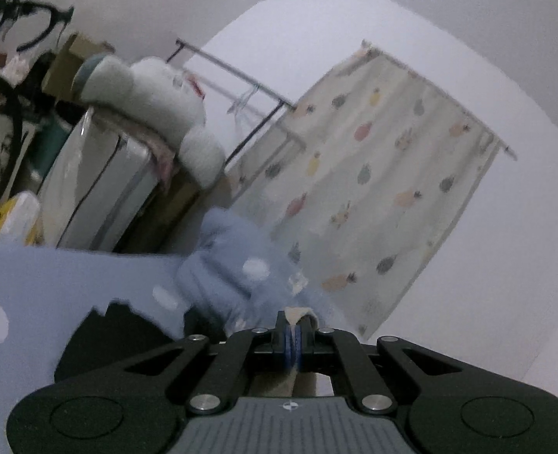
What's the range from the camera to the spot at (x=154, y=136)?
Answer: 101.1 centimetres
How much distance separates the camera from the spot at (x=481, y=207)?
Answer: 128.5 centimetres
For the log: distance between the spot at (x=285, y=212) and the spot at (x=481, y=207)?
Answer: 107.3 centimetres
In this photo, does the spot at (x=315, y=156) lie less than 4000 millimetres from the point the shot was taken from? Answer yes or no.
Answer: yes
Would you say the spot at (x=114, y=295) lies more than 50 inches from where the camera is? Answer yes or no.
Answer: no
